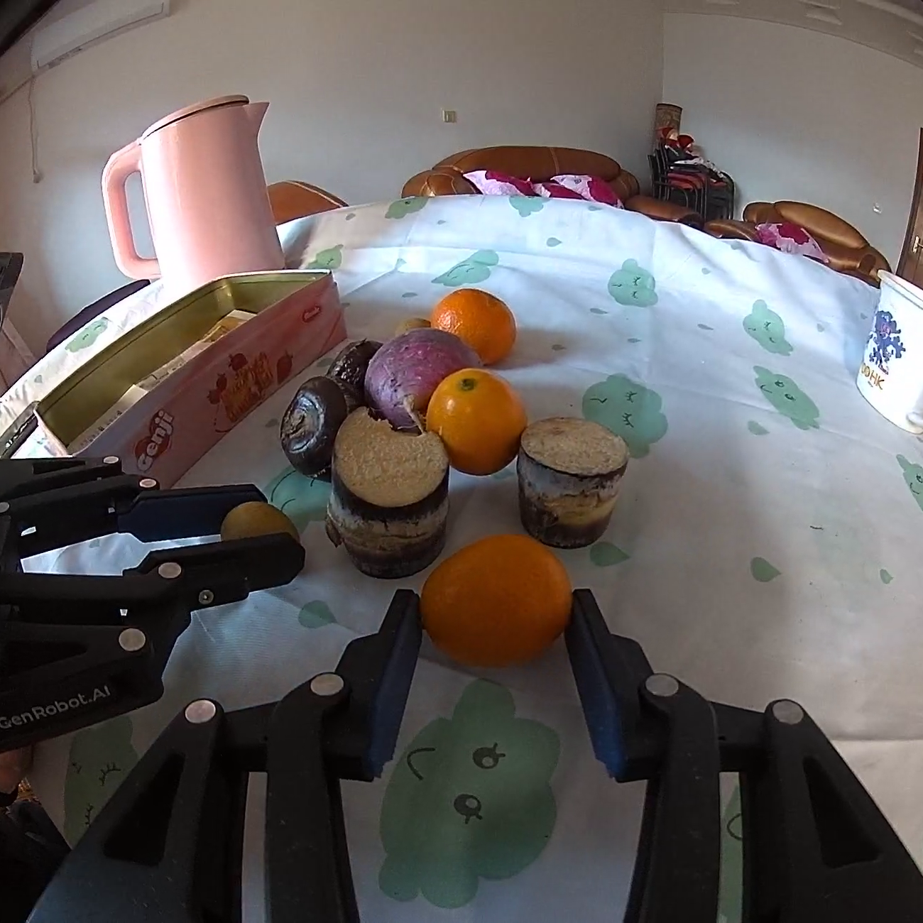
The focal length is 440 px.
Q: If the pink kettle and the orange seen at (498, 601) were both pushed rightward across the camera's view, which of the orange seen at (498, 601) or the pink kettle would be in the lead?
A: The orange.
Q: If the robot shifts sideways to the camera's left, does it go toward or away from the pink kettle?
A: Toward.
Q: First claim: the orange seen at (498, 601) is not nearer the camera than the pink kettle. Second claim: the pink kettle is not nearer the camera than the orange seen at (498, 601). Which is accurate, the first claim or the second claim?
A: The second claim.
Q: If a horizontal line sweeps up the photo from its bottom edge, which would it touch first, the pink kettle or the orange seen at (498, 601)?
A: The orange.
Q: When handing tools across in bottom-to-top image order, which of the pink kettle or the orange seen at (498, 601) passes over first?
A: The orange.
